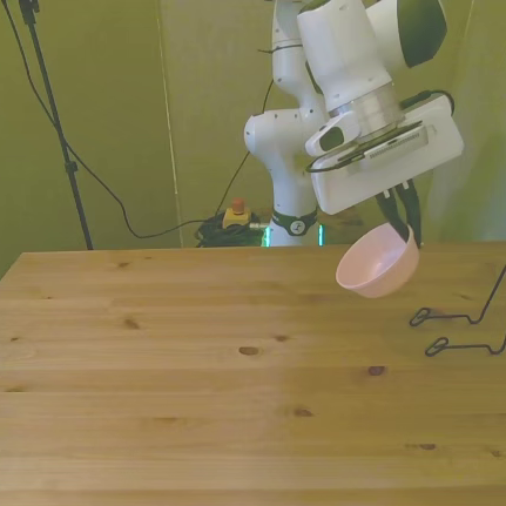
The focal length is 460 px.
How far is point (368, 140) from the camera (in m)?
0.592
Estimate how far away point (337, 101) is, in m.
0.578
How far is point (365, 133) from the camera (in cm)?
57.7
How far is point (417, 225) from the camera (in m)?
0.638
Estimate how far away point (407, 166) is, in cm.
60.9
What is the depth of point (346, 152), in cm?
59.6
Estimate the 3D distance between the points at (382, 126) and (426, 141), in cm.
7.3
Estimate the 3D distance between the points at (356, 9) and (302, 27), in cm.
6.4
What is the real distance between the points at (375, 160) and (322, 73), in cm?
13.0
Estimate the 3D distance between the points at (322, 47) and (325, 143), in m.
0.111
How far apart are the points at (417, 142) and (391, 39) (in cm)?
13.7
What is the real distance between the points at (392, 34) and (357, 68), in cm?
9.5
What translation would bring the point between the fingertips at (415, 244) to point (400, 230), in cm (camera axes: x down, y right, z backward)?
-1.8, -2.6, 1.6
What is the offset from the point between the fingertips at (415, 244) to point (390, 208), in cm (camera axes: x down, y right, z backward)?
-4.8, -4.4, 2.5
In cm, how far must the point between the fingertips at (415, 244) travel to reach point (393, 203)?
7.2
